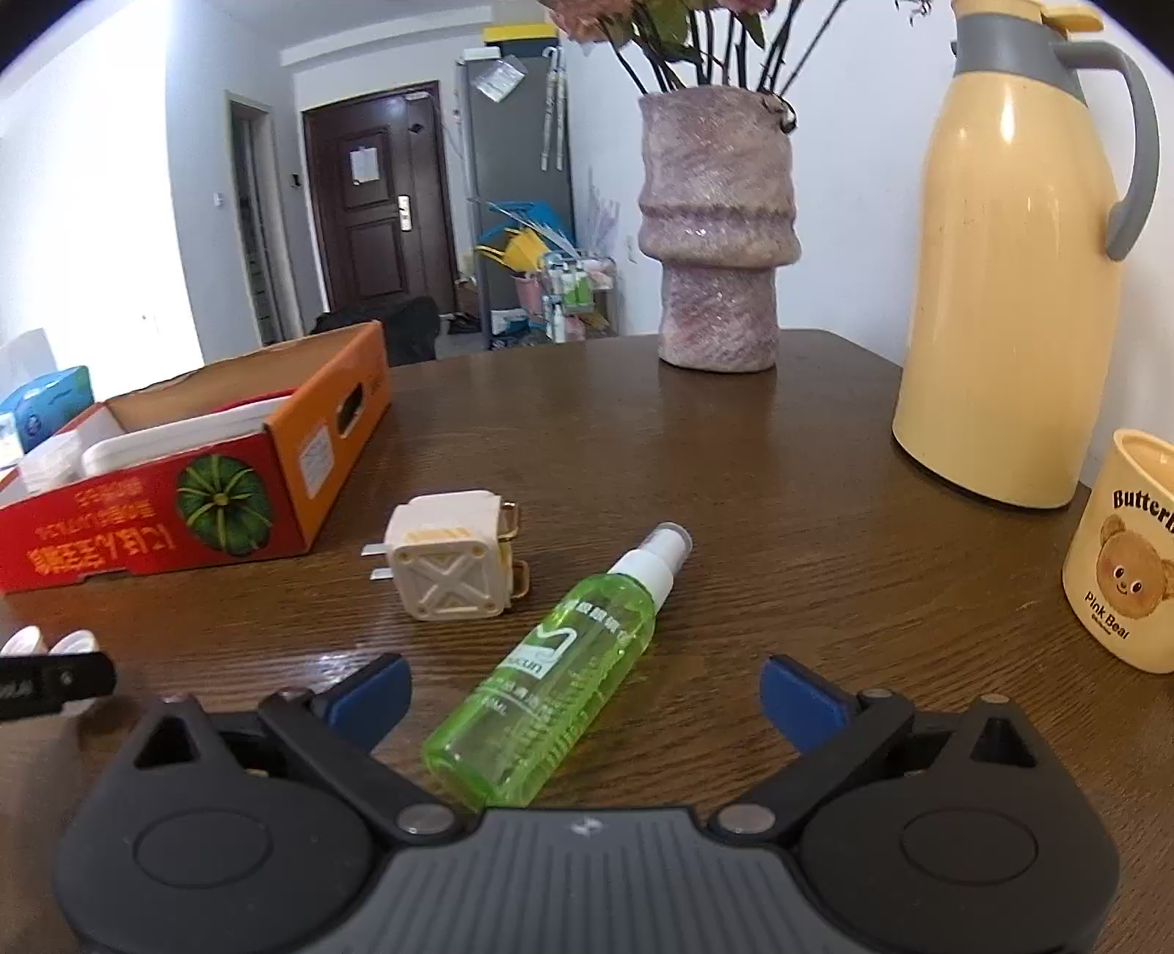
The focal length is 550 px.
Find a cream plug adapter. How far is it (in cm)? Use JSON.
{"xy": [450, 555], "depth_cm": 19.1}
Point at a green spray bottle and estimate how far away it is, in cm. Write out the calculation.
Pixel: (557, 660)
Endpoints: (531, 630), (606, 702)
Size in the image = √((606 − 531)² + (702 − 630)²) = 104 px
Actual size ≈ 3.1 cm
Depth = focal length × actual size / size in the image = 550 × 3.1 / 104 = 16.4 cm
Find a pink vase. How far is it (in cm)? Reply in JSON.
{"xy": [715, 227], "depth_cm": 35.7}
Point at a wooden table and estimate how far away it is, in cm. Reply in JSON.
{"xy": [771, 470], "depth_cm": 29.6}
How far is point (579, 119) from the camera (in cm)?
197.8
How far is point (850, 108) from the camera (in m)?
0.47
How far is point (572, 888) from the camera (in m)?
0.04
